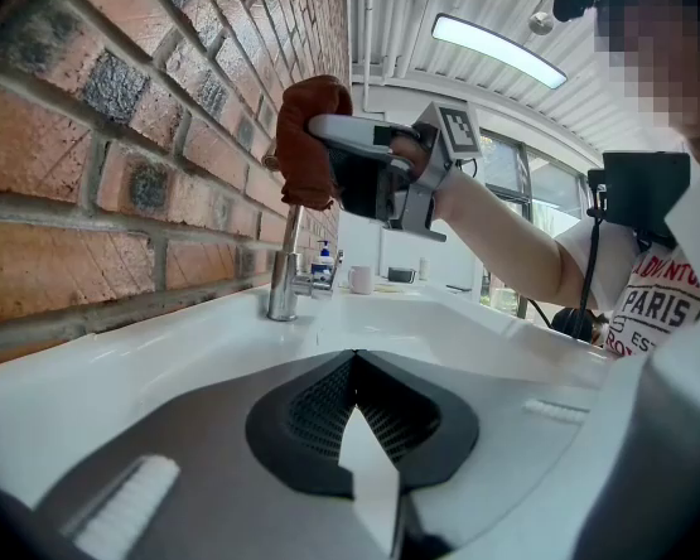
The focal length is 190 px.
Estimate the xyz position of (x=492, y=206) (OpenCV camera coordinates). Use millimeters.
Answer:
(162, -81, 176)

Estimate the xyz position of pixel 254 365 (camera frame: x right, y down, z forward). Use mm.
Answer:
(-88, 81, 161)

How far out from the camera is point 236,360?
159 mm

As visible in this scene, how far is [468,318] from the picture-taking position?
425 mm

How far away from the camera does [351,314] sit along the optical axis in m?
0.561

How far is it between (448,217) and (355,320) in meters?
0.425

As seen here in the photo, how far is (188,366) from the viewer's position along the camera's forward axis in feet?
0.408

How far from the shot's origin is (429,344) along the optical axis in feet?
1.699

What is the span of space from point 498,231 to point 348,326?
17.82 inches

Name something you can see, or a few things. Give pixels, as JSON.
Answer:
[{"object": "cloth", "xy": [304, 131]}]

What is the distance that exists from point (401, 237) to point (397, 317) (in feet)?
3.191

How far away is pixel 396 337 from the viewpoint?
1.811ft

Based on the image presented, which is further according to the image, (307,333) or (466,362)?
(466,362)

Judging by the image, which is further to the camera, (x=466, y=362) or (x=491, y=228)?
(x=466, y=362)

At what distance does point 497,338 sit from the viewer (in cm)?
32.1

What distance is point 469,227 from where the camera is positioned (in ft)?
0.641
